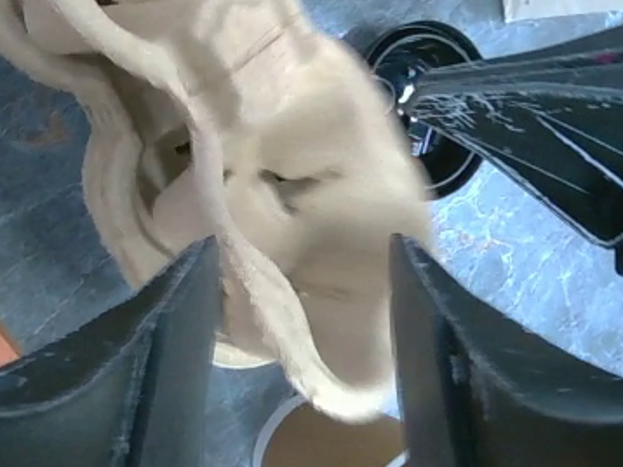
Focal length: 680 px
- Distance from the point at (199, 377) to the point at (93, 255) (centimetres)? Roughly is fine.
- ~17 centimetres
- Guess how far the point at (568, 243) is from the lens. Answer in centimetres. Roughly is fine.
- ~45 centimetres
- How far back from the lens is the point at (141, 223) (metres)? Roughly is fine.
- ~0.22 metres
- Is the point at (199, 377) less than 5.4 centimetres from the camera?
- No
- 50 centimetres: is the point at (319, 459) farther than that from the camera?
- No
